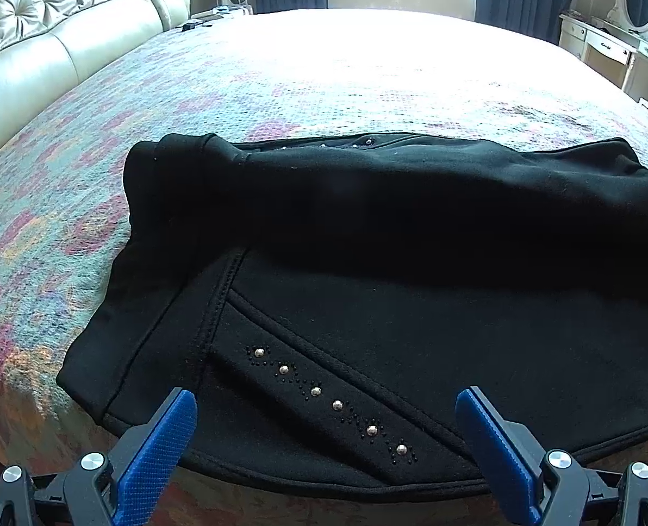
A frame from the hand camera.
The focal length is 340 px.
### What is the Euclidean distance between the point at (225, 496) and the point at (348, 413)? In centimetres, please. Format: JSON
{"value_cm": 7.3}

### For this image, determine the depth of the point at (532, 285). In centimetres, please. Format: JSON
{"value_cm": 18.1}

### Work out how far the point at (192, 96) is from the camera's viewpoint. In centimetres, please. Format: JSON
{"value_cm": 44.4}

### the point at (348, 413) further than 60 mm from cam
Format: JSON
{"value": true}

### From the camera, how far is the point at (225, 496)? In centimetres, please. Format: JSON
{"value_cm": 12.4}

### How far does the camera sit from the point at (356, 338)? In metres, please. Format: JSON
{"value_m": 0.155}

